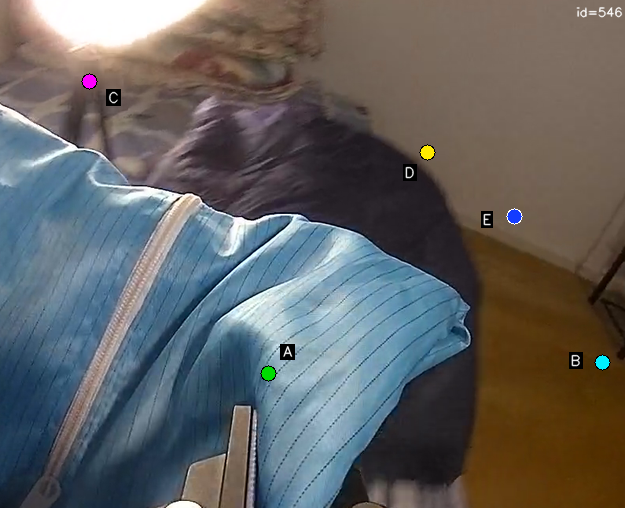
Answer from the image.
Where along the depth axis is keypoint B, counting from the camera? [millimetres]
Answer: 1420 millimeters
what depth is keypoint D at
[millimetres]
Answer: 1748 millimeters
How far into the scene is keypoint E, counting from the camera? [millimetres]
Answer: 1878 millimeters
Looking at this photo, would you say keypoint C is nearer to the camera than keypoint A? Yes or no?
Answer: No
